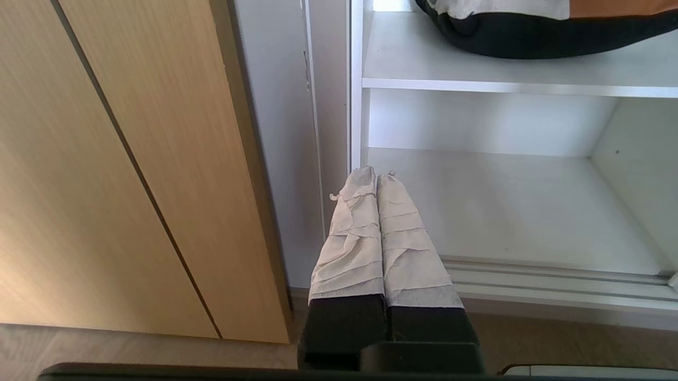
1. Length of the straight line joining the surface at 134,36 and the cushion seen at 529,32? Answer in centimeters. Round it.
Looks like 59 cm.
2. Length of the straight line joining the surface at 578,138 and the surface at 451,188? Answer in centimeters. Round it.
Looks like 46 cm.
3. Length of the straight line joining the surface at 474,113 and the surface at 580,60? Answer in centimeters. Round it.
Looks like 39 cm.
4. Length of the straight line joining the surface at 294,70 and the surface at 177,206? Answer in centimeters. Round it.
Looks like 26 cm.
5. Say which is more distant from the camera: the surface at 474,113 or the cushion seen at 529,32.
That would be the surface at 474,113.
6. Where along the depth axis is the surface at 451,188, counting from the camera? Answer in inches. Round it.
It's about 39 in away.
